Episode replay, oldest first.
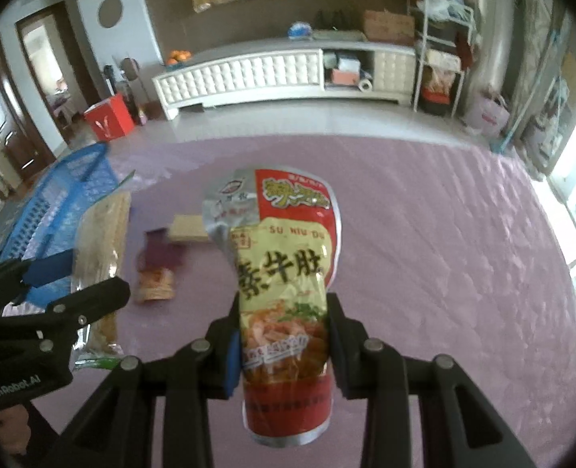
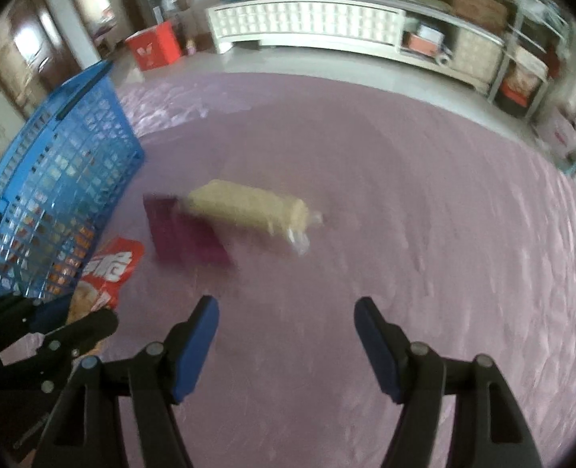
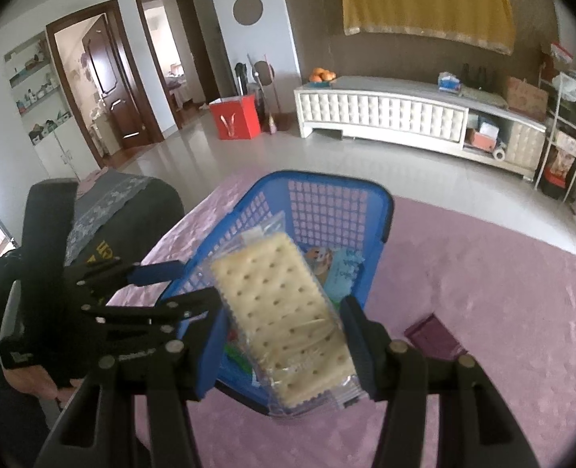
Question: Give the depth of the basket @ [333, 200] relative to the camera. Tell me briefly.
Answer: 31.9 cm from the camera.

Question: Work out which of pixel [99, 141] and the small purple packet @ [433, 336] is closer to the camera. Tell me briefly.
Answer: The small purple packet @ [433, 336], it seems.

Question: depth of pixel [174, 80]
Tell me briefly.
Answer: 315.3 cm.

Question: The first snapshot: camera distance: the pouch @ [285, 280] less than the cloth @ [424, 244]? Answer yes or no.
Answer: yes

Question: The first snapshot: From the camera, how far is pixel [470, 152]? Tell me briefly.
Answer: It's 36.0 cm away.

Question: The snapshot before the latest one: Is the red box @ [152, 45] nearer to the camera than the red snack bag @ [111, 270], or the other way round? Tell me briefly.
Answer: The red snack bag, I think.

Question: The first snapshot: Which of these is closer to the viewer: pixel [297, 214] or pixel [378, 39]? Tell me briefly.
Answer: That would be pixel [297, 214].

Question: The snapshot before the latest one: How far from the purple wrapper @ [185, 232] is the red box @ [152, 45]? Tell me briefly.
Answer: About 189.5 cm.

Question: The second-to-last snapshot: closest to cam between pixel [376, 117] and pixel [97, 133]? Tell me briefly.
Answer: Pixel [97, 133] is closest.

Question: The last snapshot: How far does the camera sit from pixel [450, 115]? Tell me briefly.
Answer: Roughly 107.2 cm.

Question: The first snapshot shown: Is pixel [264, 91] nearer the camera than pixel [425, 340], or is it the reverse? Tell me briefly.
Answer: The nearer one is pixel [425, 340].

